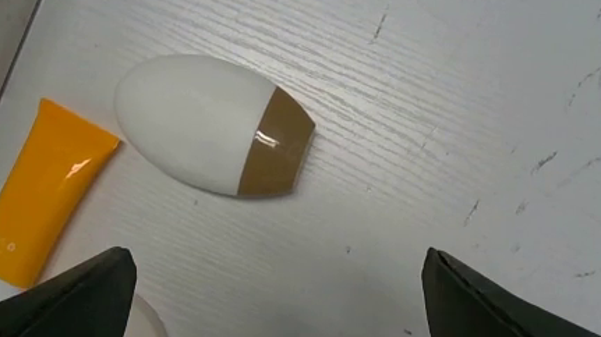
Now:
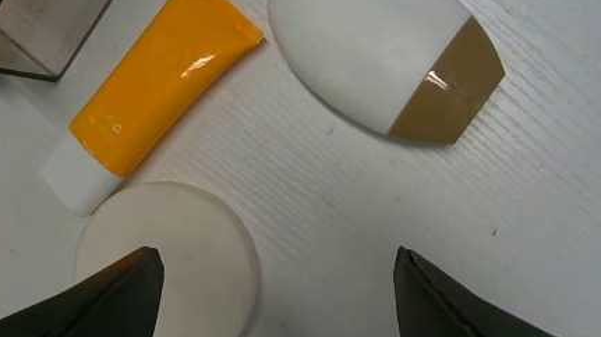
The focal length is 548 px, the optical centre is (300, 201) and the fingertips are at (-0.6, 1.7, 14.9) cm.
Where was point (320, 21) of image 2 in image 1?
[160, 118]
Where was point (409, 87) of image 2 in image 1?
[242, 153]
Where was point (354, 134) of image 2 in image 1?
[214, 200]
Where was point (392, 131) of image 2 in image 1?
[241, 191]
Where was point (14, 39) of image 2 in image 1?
out of view
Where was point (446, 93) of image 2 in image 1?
[275, 149]
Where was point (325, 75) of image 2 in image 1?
[176, 159]
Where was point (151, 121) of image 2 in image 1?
[41, 233]
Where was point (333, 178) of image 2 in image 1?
[208, 241]
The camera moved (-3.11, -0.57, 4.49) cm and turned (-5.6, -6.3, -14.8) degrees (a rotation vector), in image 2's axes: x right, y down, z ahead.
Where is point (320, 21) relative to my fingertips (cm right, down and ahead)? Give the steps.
In image 1: (160, 118)
Lens distortion: small
With the camera's turn undone = (160, 118) rotated by (5.6, 6.3, 14.8) degrees = (252, 39)
Shift in x = 252 - 320 = -68 px
Pixels from centre = 252 - 300 = -48 px
Depth = (focal length * move right - pixels from centre * move ahead) / shift = (548 * (-3.11) - (-48) * 4.49) / (-68) = (-1704.28 - (-215.52)) / (-68) = -1488.76 / (-68) = 21.9 cm
Right of the camera = (x - centre x) * depth / focal length = (320 - 300) * 21.9 / 548 = 0.8 cm
Down from the camera = (y - centre y) * depth / focal length = (21 - 201) * 21.9 / 548 = -7.2 cm
From the fingertips = (right, down, depth) - fingertips = (0.8, -7.2, 21.9) - (-0.6, 1.7, 14.9) = (1.4, -8.9, 7.0) cm
Would closing now pinch that exact spot? no
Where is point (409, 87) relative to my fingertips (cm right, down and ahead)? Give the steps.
In image 1: (242, 153)
Lens distortion: small
With the camera's turn undone = (242, 153) rotated by (5.6, 6.3, 14.8) degrees = (323, 94)
Shift in x = 323 - 409 = -86 px
Pixels from centre = 323 - 300 = 23 px
Depth = (focal length * move right - pixels from centre * move ahead) / shift = (548 * (-3.11) - 23 * 4.49) / (-86) = (-1704.28 - 103.27) / (-86) = -1807.55 / (-86) = 21.0 cm
Right of the camera = (x - centre x) * depth / focal length = (409 - 300) * 21.0 / 548 = 4.2 cm
Down from the camera = (y - centre y) * depth / focal length = (87 - 201) * 21.0 / 548 = -4.4 cm
From the fingertips = (right, down, depth) - fingertips = (4.2, -4.4, 21.0) - (-0.6, 1.7, 14.9) = (4.8, -6.1, 6.1) cm
Would closing now pinch that exact spot? no
